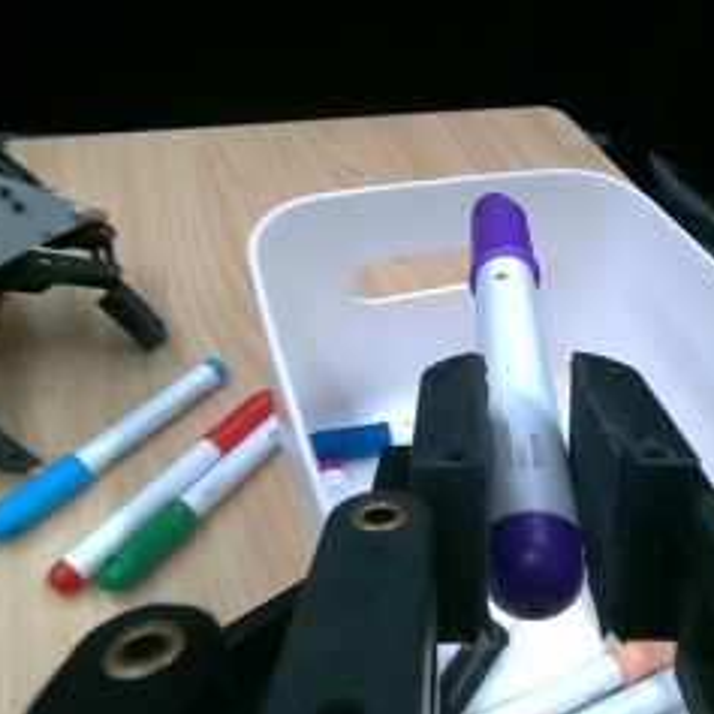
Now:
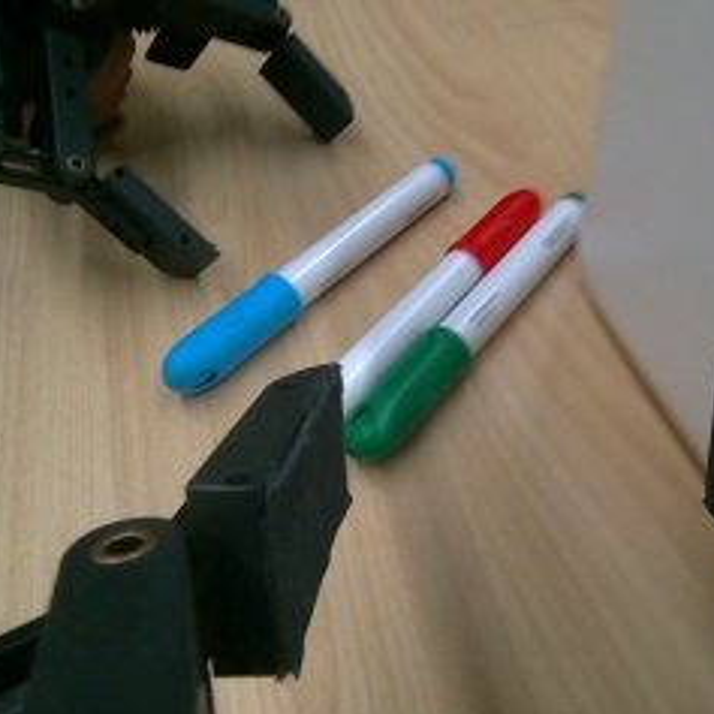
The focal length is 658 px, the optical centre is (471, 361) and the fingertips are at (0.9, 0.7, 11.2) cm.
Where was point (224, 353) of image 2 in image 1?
[28, 513]
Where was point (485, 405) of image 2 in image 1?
[205, 551]
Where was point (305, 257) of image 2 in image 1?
[98, 441]
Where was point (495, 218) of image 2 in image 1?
[240, 413]
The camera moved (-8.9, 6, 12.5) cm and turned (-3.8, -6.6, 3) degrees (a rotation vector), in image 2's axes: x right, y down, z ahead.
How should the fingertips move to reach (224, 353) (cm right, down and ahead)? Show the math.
Match in image 1: (28, 513)
Lens distortion: small
With the camera's turn undone = (28, 513) rotated by (3.8, 6.6, -3) degrees = (142, 479)
Shift in y = 479 - 353 = 126 px
Pixels from centre = 479 - 361 = 118 px
Depth = (focal length × move down - pixels from centre × move ahead) / shift = (658 × 6 - 118 × 12.5) / 126 = (3948 - 1475) / 126 = 2473 / 126 = 19.6 cm
Right of the camera = (x - centre x) × depth / focal length = (224 - 471) × 19.6 / 658 = -7.4 cm
Down from the camera = (y - centre y) × depth / focal length = (353 - 361) × 19.6 / 658 = -0.2 cm
Offset = (right, down, depth) - fingertips = (-7.4, -0.2, 19.6) - (0.9, 0.7, 11.2) = (-8.3, -0.9, 8.4) cm
If I closed now, would that point be between the fingertips? no
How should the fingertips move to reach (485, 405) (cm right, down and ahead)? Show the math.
Match in image 1: (205, 551)
Lens distortion: small
With the camera's turn undone = (205, 551) rotated by (3.8, 6.6, -3) degrees = (302, 509)
Shift in x = 302 - 485 = -183 px
Pixels from centre = 302 - 471 = -169 px
Depth = (focal length × move right - pixels from centre × move ahead) / shift = (658 × (-8.9) - (-169) × 12.5) / (-183) = (-5856.2 - (-2112.5)) / (-183) = -3743.7 / (-183) = 20.5 cm
Right of the camera = (x - centre x) × depth / focal length = (485 - 471) × 20.5 / 658 = 0.4 cm
Down from the camera = (y - centre y) × depth / focal length = (405 - 361) × 20.5 / 658 = 1.4 cm
Offset = (right, down, depth) - fingertips = (0.4, 1.4, 20.5) - (0.9, 0.7, 11.2) = (-0.5, 0.7, 9.3) cm
If I closed now, would that point be between the fingertips? no
